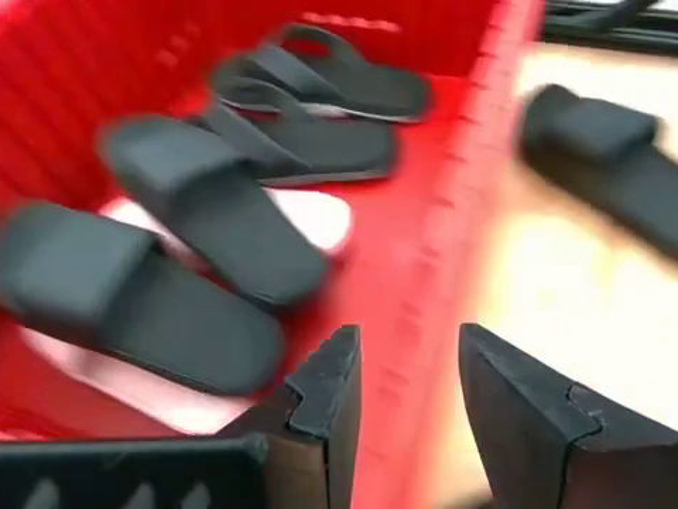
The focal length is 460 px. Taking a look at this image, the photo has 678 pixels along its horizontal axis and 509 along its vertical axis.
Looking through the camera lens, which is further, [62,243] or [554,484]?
[62,243]

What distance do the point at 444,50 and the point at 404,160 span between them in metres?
0.157

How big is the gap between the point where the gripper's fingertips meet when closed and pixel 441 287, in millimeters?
91

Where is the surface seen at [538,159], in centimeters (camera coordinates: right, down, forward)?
(20.0, -9.5, 44.4)

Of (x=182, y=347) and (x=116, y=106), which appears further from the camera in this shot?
(x=116, y=106)

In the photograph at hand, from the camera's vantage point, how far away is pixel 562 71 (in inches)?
22.52

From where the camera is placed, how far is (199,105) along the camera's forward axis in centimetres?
60.3

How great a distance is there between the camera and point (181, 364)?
341 millimetres

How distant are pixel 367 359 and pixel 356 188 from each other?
0.631 feet

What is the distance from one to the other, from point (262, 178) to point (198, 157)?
0.110 meters

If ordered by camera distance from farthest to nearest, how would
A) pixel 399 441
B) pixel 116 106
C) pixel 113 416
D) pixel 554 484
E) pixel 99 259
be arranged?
pixel 116 106 → pixel 113 416 → pixel 99 259 → pixel 399 441 → pixel 554 484

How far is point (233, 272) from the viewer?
369 millimetres

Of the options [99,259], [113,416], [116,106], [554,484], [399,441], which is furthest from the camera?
[116,106]

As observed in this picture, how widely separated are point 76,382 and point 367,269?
0.898 ft

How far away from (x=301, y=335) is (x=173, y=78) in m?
0.384

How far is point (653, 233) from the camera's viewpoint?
399mm

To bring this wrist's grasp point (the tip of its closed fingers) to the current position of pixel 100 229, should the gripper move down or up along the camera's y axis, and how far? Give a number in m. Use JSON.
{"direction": "up", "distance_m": 0.038}

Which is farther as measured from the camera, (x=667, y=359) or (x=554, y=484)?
(x=667, y=359)

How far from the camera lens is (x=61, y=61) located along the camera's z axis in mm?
448

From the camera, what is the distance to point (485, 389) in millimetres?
85

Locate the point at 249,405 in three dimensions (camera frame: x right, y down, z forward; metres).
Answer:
(-0.071, 0.121, 0.370)

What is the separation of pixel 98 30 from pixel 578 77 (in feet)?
1.818

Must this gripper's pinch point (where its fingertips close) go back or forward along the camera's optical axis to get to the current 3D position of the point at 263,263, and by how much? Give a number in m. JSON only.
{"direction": "forward", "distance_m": 0.267}

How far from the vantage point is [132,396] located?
0.387 metres

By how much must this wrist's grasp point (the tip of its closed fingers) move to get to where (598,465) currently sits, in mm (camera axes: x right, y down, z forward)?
(13, 5, -57)

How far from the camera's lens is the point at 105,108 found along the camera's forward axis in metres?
0.505

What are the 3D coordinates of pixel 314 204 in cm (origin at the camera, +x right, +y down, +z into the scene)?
(-2.4, -5.0, 46.5)
